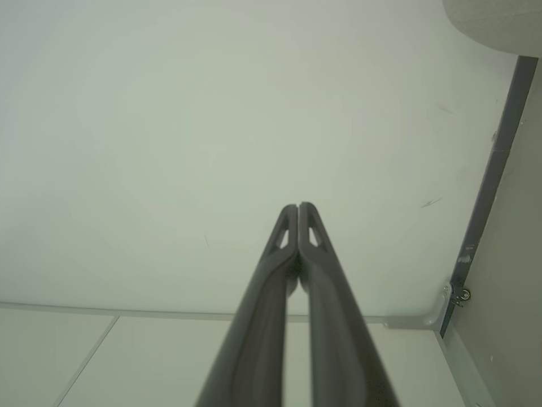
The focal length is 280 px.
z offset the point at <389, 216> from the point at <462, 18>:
19.7 inches
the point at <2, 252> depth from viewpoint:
40.2 inches
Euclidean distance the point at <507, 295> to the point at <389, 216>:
14.6 inches
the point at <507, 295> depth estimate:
27.9 inches
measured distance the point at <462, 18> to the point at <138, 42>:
25.4 inches
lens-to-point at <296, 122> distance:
28.1 inches
